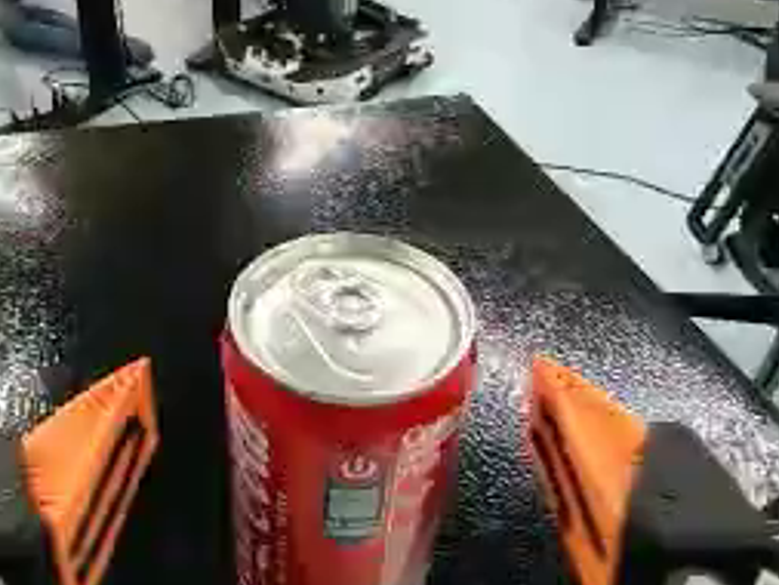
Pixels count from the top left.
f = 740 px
**Question:** Estimate the silver lid near (x=355, y=318)'s real width, not how big it looks in the image. Tell me briefly.
**Answer:** About 2.0 inches.

**Question:** Along the viewing direction, how far away is the silver lid near (x=355, y=318)? Tell me briefly.
**Answer:** It's roughly 6.1 inches from the lens.

